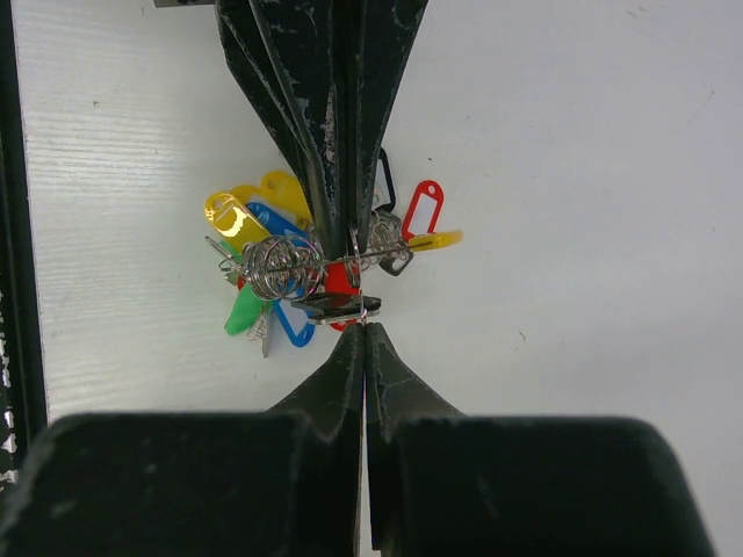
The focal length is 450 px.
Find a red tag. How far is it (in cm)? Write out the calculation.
Position in the image: (424, 209)
Edges: (408, 207), (438, 216)
Span in pixels = sqrt((438 - 408)^2 + (216 - 207)^2) = 31 px
Real span: about 2.3 cm
Distance = focal length * real span / span in pixels = 450 * 2.3 / 31 = 33.4 cm
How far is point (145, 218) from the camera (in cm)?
24.7
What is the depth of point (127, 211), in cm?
24.3
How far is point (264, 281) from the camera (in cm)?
16.4
